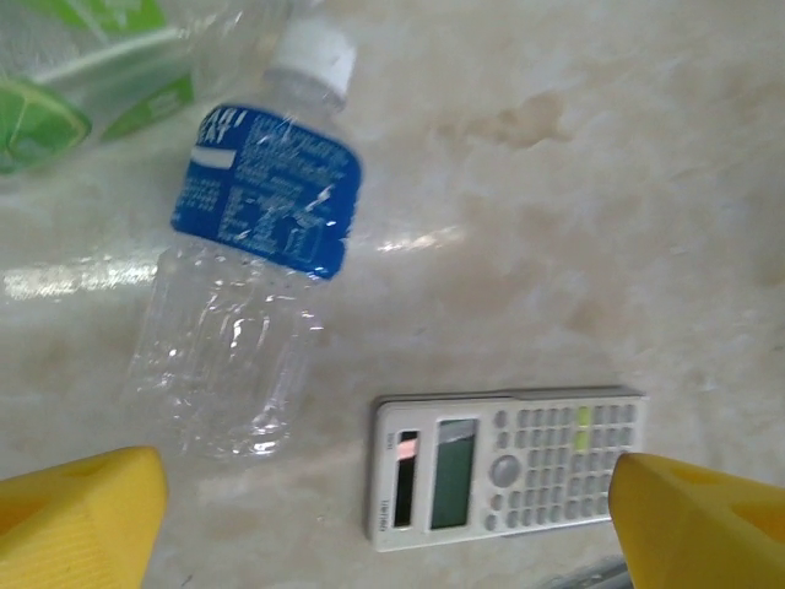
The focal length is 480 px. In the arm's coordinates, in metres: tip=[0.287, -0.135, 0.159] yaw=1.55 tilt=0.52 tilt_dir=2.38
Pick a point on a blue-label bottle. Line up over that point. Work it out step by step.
Blue-label bottle: at (252, 284)
Going straight down, the gripper lands at: (278, 348)
Gap right in the image ≈ -0.017 m
Gap up in the image ≈ 0.033 m
Image right, in the arm's axes = (cos(yaw), sin(yaw)) = (cos(1.55), sin(1.55)) = (0.021, 1.000)
Image up, in the arm's axes = (-sin(yaw), cos(yaw)) = (-1.000, 0.021)
Move = gap right × image right + gap up × image up = -0.017 × (0.021, 1.000) + 0.033 × (-1.000, 0.021) = (-0.033, -0.016) m
Target = tip + move = (0.287, -0.135) + (-0.033, -0.016) = (0.254, -0.151) m
Distance to move = √((-0.033)² + (-0.016)²) = 0.037 m
Lined up before the move (within 0.02 m)? 0.037 ≥ 0.02, so no
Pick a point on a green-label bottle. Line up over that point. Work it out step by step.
Green-label bottle: at (74, 74)
Going straight down, the gripper lands at: (278, 348)
Gap right in the image ≈ -0.069 m
Gap up in the image ≈ 0.098 m
Image right, in the arm's axes = (cos(yaw), sin(yaw)) = (cos(1.55), sin(1.55)) = (0.021, 1.000)
Image up, in the arm's axes = (-sin(yaw), cos(yaw)) = (-1.000, 0.021)
Move = gap right × image right + gap up × image up = -0.069 × (0.021, 1.000) + 0.098 × (-1.000, 0.021) = (-0.099, -0.067) m
Target = tip + move = (0.287, -0.135) + (-0.099, -0.067) = (0.188, -0.202) m
Distance to move = √((-0.099)² + (-0.067)²) = 0.120 m
Lined up before the move (within 0.02 m)? 0.120 ≥ 0.02, so no
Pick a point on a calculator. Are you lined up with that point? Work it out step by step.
Calculator: at (510, 459)
Going straight down, the gripper lands at: (278, 348)
Gap right in the image ≈ 0.120 m
Gap up in the image ≈ -0.066 m
Image right, in the arm's axes = (cos(yaw), sin(yaw)) = (cos(1.55), sin(1.55)) = (0.021, 1.000)
Image up, in the arm's axes = (-sin(yaw), cos(yaw)) = (-1.000, 0.021)
Move = gap right × image right + gap up × image up = 0.120 × (0.021, 1.000) + (-0.066) × (-1.000, 0.021) = (0.069, 0.119) m
Target = tip + move = (0.287, -0.135) + (0.069, 0.119) = (0.356, -0.016) m
Distance to move = √(0.069² + 0.119²) = 0.138 m
Lined up (within 0.02 m)? 0.138 ≥ 0.02, so no
